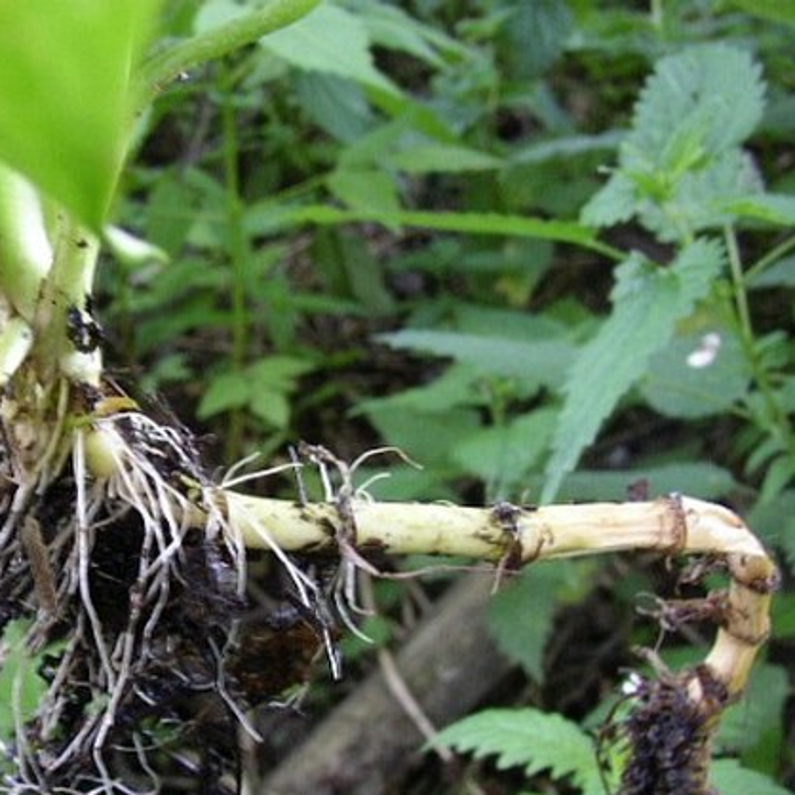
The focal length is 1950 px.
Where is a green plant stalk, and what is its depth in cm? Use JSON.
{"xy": [537, 542], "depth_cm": 47.9}
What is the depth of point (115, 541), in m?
0.487
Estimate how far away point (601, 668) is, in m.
0.808
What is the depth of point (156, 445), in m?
0.485
